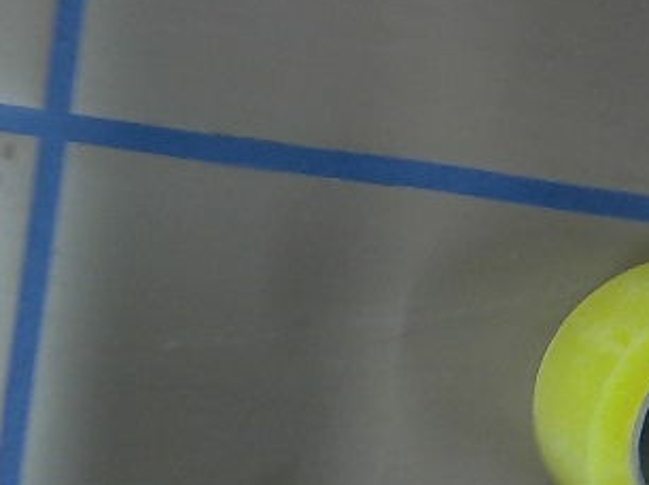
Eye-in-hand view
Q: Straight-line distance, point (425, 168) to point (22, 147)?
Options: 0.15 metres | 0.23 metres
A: 0.15 metres
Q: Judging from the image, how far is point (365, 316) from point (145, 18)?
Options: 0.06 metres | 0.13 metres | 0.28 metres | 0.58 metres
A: 0.13 metres
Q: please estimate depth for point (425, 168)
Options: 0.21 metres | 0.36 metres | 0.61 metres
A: 0.36 metres
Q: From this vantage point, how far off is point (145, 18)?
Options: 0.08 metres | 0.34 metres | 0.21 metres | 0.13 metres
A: 0.34 metres
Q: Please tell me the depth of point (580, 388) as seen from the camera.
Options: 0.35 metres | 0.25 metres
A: 0.35 metres
